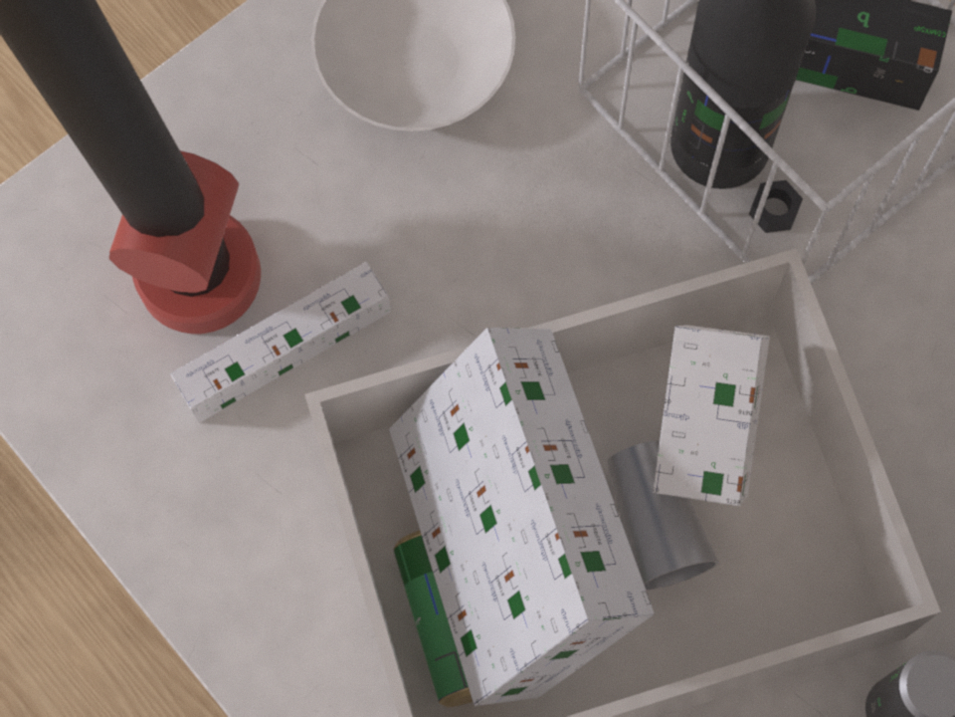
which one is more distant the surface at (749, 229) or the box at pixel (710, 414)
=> the surface at (749, 229)
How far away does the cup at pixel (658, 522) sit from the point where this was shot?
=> approx. 4.5 ft
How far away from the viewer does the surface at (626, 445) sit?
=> approx. 4.8 ft
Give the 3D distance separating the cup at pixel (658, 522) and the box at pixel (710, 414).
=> approx. 0.4 ft
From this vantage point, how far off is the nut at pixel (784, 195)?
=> approx. 4.9 ft
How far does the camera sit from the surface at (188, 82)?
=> approx. 5.1 ft
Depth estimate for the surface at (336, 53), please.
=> approx. 5.1 ft
